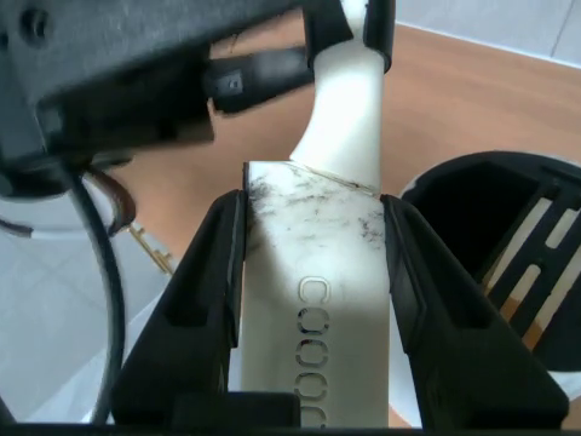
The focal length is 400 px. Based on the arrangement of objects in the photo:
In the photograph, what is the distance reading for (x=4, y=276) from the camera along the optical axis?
943 mm

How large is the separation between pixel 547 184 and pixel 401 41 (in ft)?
1.999

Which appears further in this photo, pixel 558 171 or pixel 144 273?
pixel 144 273

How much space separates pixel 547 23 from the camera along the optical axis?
0.575 metres

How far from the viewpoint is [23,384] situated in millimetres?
1120

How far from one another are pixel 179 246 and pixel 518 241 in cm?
41.6

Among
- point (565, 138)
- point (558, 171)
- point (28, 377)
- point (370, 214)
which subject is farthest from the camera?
point (28, 377)

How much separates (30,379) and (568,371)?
53.31 inches

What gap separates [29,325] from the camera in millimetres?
1045

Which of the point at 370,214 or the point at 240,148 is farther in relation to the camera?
the point at 240,148

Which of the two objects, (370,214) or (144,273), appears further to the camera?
(144,273)

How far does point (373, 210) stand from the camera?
0.125 meters

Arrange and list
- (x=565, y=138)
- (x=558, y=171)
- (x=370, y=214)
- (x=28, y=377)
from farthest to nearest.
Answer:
(x=28, y=377) → (x=565, y=138) → (x=558, y=171) → (x=370, y=214)

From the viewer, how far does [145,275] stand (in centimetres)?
123.9

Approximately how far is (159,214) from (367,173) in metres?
0.508

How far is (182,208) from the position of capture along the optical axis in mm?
584

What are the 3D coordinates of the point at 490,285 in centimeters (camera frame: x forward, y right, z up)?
(22.0, 11.1, -3.7)

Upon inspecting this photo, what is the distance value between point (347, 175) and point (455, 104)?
588mm

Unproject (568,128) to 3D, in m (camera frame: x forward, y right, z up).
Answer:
(0.561, 0.394, 0.126)

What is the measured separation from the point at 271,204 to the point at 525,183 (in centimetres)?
19.8

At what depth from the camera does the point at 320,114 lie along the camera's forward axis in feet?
0.430

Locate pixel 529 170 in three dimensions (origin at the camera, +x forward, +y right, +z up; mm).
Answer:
(248, 149, 30)

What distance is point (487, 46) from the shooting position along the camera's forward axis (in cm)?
66.0
